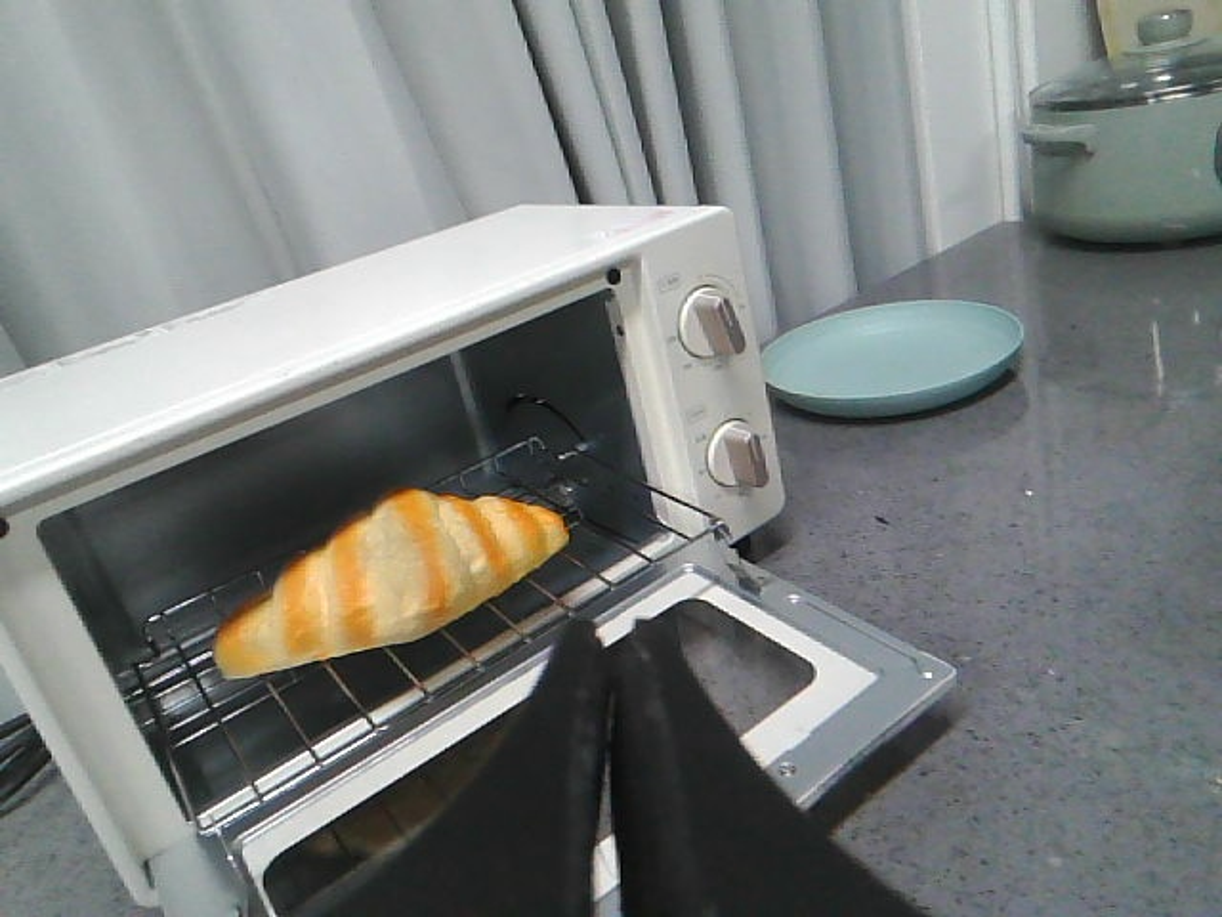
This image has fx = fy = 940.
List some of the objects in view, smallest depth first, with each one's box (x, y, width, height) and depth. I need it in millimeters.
white toaster oven: [0, 206, 953, 711]; 360 mm
croissant: [214, 489, 355, 189]; 379 mm
light blue plate: [764, 300, 259, 118]; 751 mm
green cooking pot: [1022, 10, 200, 233]; 828 mm

